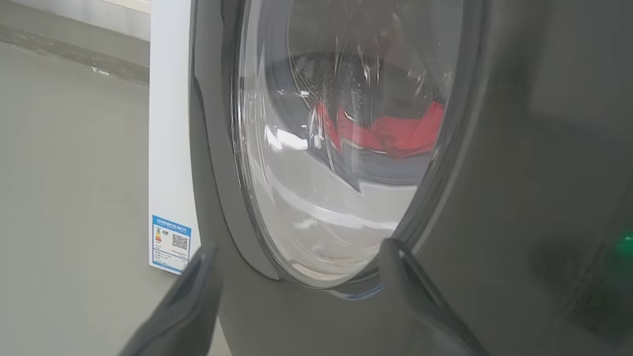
> the camera and point (40, 33) more than 80 centimeters apart?
[A] No [B] Yes
[B] Yes
> For this image, is point (123, 257) less than 30 centimeters away from the camera?
[A] Yes [B] No
[B] No
> How far does point (150, 243) lie from the point of view of this shot?
[A] 105 centimeters [B] 62 centimeters
[B] 62 centimeters
> What's the depth to point (24, 238)?
[A] 129 centimeters [B] 65 centimeters [C] 33 centimeters
[B] 65 centimeters
> Can you tell how far point (162, 223) is from the camera?
[A] 59 centimeters [B] 26 centimeters [C] 90 centimeters [D] 39 centimeters
[A] 59 centimeters
> hey which is further back, point (137, 56) or point (117, 137)
[A] point (117, 137) [B] point (137, 56)
[B] point (137, 56)
> Straight-line distance, point (150, 243) to point (24, 238)?
[A] 51 centimeters [B] 25 centimeters
[B] 25 centimeters
> distance from point (123, 257) to point (117, 137)?
[A] 27 centimeters [B] 64 centimeters [C] 42 centimeters
[C] 42 centimeters
